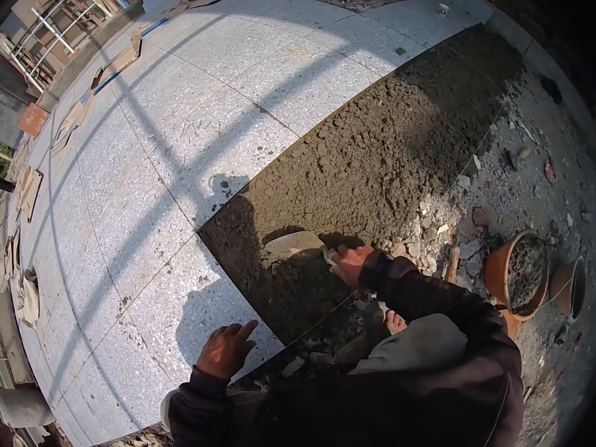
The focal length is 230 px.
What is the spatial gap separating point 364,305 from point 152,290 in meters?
0.63

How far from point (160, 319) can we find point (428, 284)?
70.6 centimetres

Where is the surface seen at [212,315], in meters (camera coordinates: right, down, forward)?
(-0.228, 0.248, 0.551)

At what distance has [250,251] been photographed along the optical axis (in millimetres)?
601

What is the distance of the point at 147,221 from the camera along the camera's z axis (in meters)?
0.64

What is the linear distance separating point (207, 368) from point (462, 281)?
66.0 centimetres

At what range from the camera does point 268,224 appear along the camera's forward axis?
59.9cm

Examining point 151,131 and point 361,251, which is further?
point 151,131

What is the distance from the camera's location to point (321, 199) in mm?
594

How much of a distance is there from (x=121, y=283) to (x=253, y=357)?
538 mm

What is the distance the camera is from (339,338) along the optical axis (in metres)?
0.55

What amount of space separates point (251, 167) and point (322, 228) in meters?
0.26

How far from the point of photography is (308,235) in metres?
0.51

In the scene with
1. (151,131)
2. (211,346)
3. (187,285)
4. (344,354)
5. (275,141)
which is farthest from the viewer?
(151,131)

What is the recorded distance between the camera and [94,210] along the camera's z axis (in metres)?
0.70

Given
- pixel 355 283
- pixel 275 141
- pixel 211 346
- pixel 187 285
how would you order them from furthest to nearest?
pixel 275 141 → pixel 187 285 → pixel 355 283 → pixel 211 346

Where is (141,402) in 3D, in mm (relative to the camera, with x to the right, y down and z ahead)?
(-573, 673, 510)

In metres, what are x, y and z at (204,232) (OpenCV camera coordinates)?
(-0.271, 0.024, 0.627)

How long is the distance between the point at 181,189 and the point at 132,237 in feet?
0.83

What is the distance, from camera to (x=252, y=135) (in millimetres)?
649

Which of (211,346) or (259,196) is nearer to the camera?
(211,346)

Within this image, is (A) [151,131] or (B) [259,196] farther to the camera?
(A) [151,131]

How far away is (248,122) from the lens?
66.4cm
